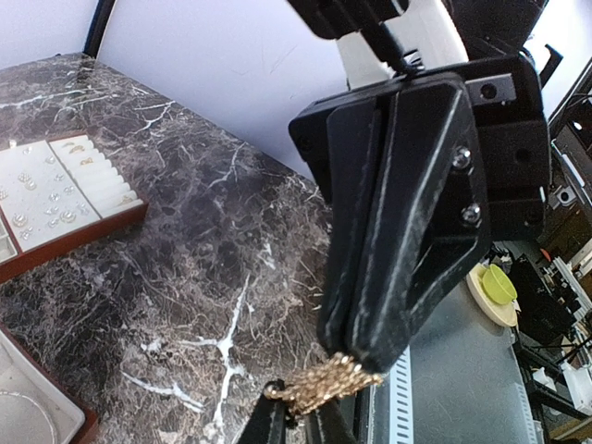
Tell me by how much the point at x=203, y=178 is farther from the camera than the point at x=183, y=286.
Answer: 5.8 in
Estimate the camera's range to the point at x=130, y=48.
Answer: 24.3 in
The point at x=427, y=191 and the point at x=40, y=180: which one is nearer to the camera?
Answer: the point at x=427, y=191
So how far away from us is the point at x=170, y=304 in this picture?
Answer: 11.0 in
Please tell me the depth of the point at x=215, y=413 as seen from the camera.
Answer: 8.8 in
